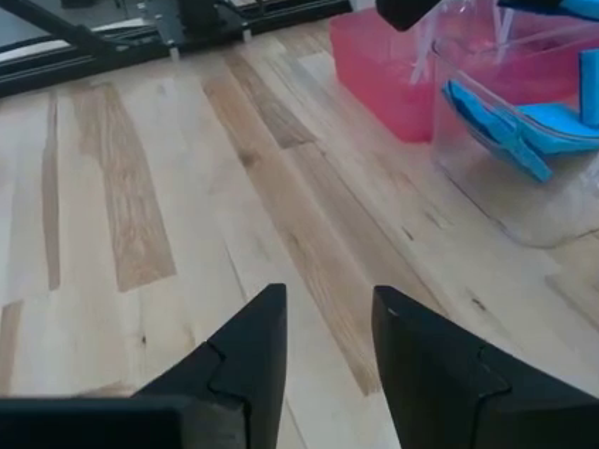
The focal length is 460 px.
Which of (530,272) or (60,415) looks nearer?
(60,415)

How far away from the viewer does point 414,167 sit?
441 millimetres

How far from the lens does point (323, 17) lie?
730mm

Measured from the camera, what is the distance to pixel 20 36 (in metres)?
0.668

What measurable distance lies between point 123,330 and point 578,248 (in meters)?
0.348

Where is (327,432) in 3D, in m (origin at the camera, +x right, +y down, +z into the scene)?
(0.017, 0.123, 0.271)

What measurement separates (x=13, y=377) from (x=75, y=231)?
145mm

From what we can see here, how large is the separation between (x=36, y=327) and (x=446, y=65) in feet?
1.243

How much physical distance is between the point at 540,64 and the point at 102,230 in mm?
458

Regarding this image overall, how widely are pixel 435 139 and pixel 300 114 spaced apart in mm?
160

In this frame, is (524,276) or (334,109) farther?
(334,109)

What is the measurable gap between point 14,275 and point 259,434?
0.393 meters

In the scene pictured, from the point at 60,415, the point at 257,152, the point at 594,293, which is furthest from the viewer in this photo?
the point at 257,152

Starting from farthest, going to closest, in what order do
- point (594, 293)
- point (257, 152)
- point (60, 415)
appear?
point (257, 152) > point (594, 293) > point (60, 415)

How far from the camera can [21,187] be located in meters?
0.471

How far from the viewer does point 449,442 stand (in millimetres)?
67

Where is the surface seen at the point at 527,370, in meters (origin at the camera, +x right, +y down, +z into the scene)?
(0.032, 0.021, 0.066)

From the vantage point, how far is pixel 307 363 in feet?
0.997

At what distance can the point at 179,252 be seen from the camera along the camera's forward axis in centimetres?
38.6

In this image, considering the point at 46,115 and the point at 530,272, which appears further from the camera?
the point at 46,115

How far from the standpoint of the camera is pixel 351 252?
37.1 centimetres

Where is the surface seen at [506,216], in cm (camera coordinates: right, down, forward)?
(17.1, -0.7, 38.5)

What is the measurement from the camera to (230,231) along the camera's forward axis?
39.9cm
